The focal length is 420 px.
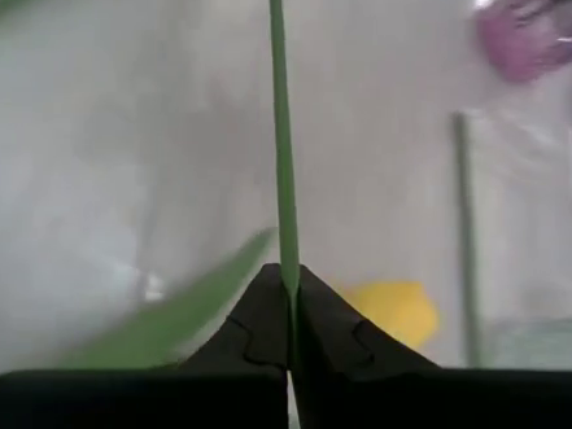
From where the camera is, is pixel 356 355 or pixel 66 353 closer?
pixel 356 355

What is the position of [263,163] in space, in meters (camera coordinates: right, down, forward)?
(-0.011, -0.023, 0.194)

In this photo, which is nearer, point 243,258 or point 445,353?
point 243,258

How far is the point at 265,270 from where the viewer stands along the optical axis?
0.10m

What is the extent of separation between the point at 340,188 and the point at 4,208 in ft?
0.48

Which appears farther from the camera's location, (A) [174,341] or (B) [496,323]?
(B) [496,323]

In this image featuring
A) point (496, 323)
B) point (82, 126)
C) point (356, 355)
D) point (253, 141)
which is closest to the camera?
point (356, 355)

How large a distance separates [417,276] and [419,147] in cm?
8.0

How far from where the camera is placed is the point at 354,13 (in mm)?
262

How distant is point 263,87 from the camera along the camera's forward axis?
20.8 centimetres

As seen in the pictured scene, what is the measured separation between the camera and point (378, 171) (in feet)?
0.76

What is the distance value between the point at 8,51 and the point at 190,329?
12.5 centimetres

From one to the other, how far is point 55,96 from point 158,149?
1.72 inches

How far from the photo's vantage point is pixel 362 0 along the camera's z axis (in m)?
0.27

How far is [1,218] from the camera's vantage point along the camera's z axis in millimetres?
131

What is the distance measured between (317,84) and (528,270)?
0.587ft

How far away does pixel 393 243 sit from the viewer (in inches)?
8.78

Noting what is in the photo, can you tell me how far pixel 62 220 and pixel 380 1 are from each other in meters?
0.24

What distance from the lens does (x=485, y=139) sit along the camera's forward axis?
296 mm

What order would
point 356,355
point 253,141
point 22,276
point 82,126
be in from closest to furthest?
point 356,355, point 22,276, point 82,126, point 253,141

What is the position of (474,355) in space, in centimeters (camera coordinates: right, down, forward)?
(9.8, 7.4, 23.0)

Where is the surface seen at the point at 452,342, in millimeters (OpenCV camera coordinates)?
(85, 66, 224)

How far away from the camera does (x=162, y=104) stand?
0.18 m
